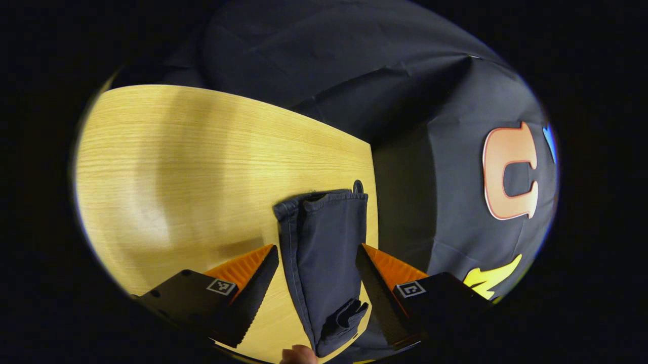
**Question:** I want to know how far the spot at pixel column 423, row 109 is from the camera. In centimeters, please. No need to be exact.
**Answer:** 35 centimeters.

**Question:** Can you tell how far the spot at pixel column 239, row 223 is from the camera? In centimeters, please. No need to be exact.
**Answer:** Depth: 18 centimeters.

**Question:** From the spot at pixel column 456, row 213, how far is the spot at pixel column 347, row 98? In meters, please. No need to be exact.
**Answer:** The distance is about 0.52 meters.

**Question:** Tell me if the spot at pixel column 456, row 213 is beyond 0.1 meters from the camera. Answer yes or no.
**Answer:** yes

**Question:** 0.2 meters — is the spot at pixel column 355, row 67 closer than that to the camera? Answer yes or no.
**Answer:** no

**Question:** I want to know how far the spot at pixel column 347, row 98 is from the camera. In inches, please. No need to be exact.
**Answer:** I'd estimate 19 inches.

